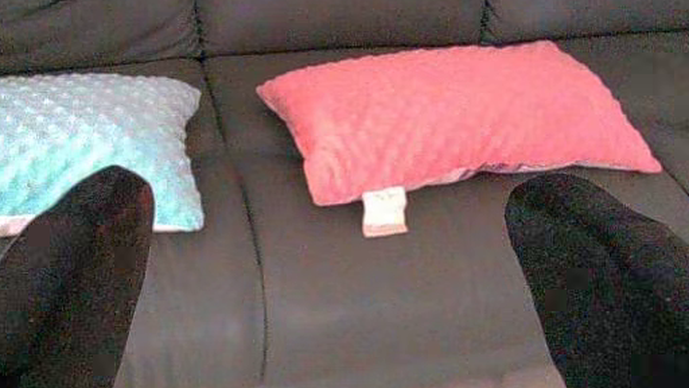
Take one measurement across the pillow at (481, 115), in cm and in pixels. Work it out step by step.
True size ≈ 39.8 cm
Edge pixels: (294, 135), (618, 102)
Size in pixels = √((618 - 294)² + (135 - 102)²) = 326 px
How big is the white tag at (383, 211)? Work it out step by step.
True size ≈ 4.6 cm
Edge pixels: (383, 191), (385, 235)
Size in pixels = √((385 - 383)² + (235 - 191)²) = 44 px
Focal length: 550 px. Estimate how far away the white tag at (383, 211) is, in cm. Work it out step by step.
Depth = focal length × true size / size in pixels = 550 × 4.6 / 44 = 57.5 cm
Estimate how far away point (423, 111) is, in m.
0.603
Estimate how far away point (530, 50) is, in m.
0.736
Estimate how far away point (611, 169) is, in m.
0.660
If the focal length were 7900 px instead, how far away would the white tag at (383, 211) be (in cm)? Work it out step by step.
Depth = focal length × true size / size in pixels = 7900 × 4.6 / 44 = 825.9 cm
